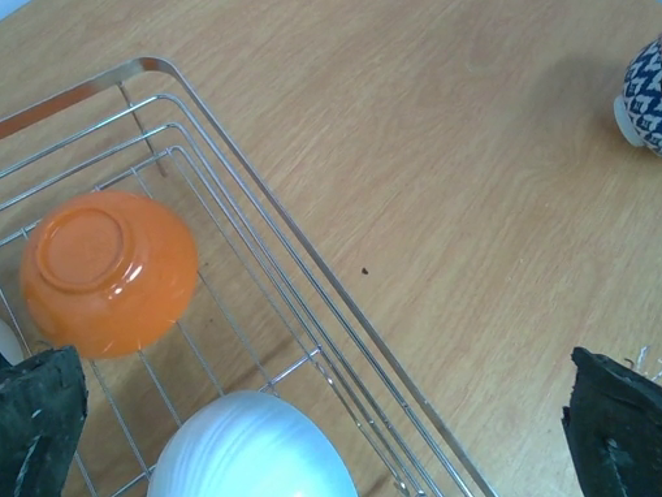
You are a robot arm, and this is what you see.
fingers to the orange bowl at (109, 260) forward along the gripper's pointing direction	0.18 metres
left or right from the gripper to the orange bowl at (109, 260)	Left
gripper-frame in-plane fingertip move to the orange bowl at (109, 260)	Left 0.13 metres / down 0.09 metres
